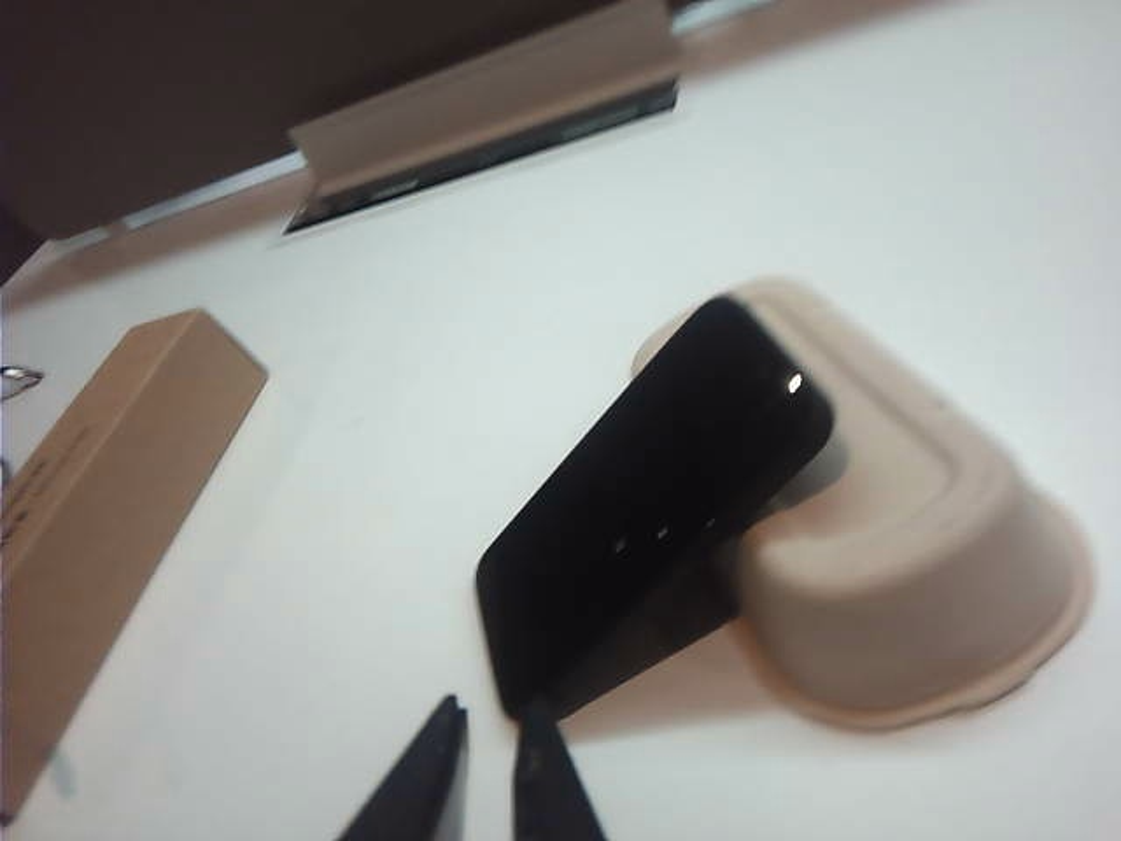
(1) I'm about to grab the black glossy phone. How wide is it?
Solution: 85 millimeters
(2) How long would the black glossy phone be if I held it up to a ruler?
Solution: 160 millimeters
(3) Any idea how far the black glossy phone at [598, 582] is from the long brown cardboard box at [95, 507]?
Solution: 305 millimeters
(4) How far back from the lens is the long brown cardboard box?
Solution: 428 millimeters
